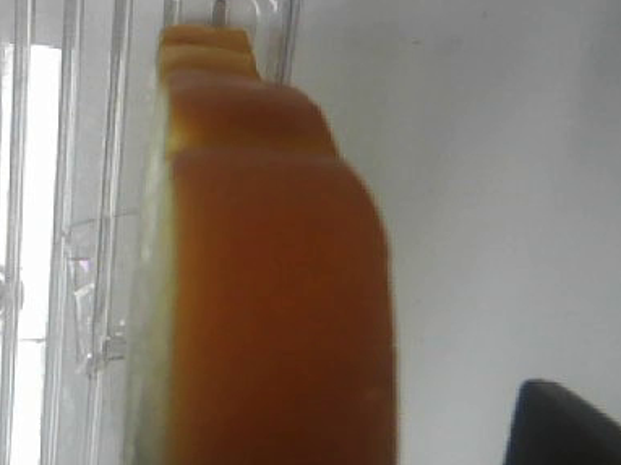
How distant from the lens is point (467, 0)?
182 mm

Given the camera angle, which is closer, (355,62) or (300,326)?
(300,326)

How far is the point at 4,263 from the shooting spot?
0.641 ft

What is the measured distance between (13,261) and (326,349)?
0.489 ft

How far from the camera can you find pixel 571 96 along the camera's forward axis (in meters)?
0.19

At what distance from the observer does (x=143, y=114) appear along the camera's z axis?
0.19 m

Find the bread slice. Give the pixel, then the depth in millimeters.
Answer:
(268, 355), 65 millimeters

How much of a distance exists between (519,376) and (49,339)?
11.8 cm

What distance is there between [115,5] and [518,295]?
0.383 ft

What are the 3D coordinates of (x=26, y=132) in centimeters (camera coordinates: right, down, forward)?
(-6.7, -2.4, 18.7)

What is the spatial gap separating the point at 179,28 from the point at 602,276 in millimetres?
115

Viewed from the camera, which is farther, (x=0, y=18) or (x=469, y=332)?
(x=469, y=332)

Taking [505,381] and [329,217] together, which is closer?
[329,217]

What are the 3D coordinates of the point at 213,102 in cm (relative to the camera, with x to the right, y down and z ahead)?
(-1.1, -1.5, 9.3)

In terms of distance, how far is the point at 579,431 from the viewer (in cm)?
10.5

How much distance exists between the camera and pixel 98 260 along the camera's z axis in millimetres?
196

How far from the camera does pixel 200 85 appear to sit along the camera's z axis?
0.10 metres

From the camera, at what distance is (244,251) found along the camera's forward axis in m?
0.07
